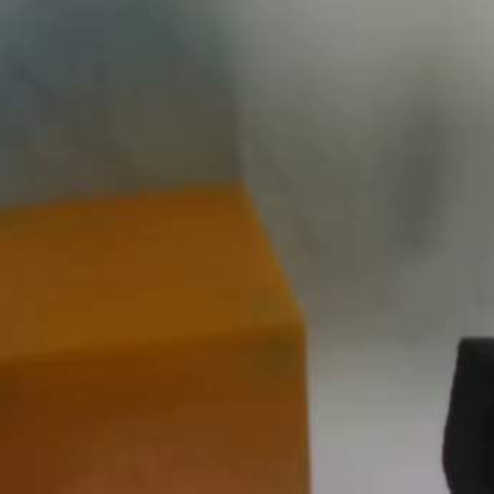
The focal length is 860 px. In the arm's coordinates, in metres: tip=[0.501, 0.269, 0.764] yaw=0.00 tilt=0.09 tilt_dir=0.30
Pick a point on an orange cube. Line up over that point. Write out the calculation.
Orange cube: at (125, 309)
Where the gripper would land: (169, 368)
Error right in the picture ≈ -0.007 m
Error up in the picture ≈ 0.016 m
Picture right, in the arm's axes = (cos(yaw), sin(yaw)) = (cos(0.00), sin(0.00)) = (1.000, 0.000)
Picture up, in the arm's axes = (-sin(yaw), cos(yaw)) = (0.000, 1.000)
Move = error right × picture right + error up × picture up = -0.007 × (1.000, 0.000) + 0.016 × (0.000, 1.000) = (-0.007, 0.016) m
Target = tip + move = (0.501, 0.269) + (-0.007, 0.016) = (0.494, 0.285) m
Distance to move = √((-0.007)² + 0.016²) = 0.017 m
Lined up already (within 0.02 m)? 0.017 < 0.02, so yes
